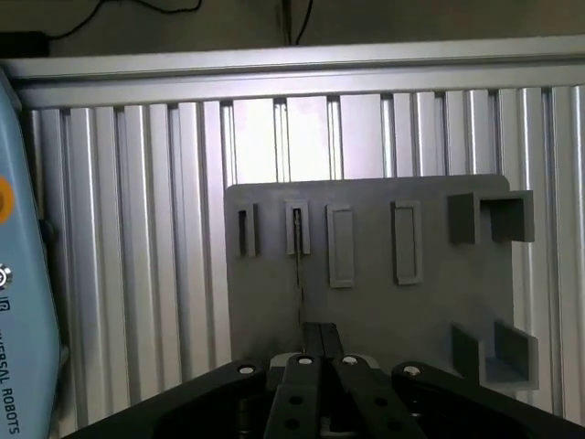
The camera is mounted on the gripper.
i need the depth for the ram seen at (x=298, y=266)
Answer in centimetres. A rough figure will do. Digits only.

26

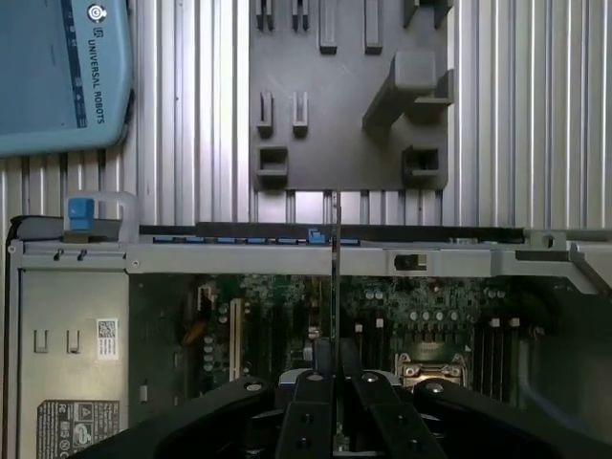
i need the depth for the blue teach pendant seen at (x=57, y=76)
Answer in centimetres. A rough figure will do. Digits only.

36

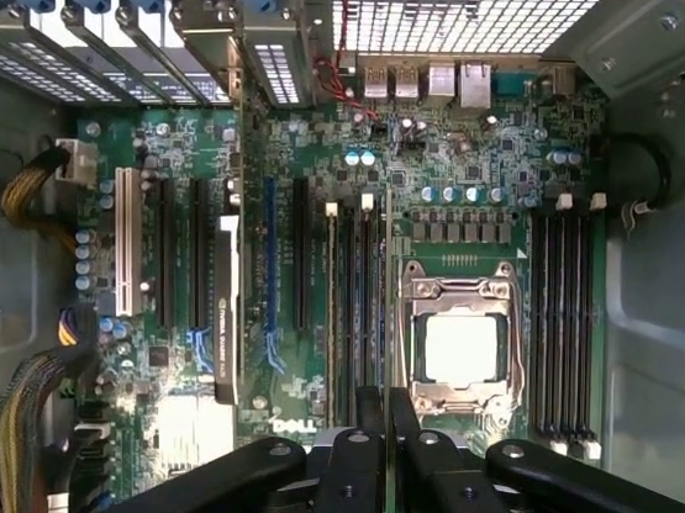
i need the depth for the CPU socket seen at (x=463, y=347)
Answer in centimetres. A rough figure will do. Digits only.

29

